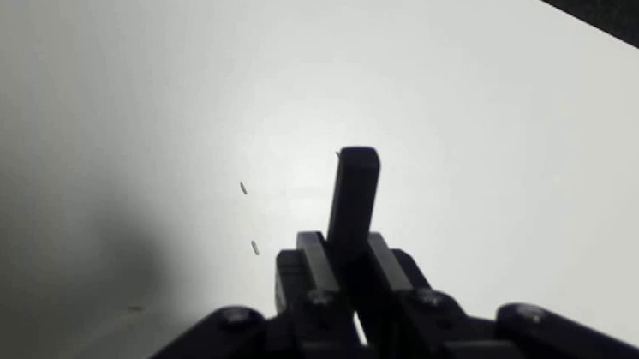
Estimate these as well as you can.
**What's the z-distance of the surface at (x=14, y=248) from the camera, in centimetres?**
About 25.8 centimetres

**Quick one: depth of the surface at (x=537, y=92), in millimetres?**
About 355 millimetres

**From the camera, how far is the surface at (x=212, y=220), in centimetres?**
About 29.0 centimetres

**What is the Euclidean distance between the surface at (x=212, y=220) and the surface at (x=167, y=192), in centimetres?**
About 2.7 centimetres

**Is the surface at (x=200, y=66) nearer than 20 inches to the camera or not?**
Yes

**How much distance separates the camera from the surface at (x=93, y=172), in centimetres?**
About 27.2 centimetres

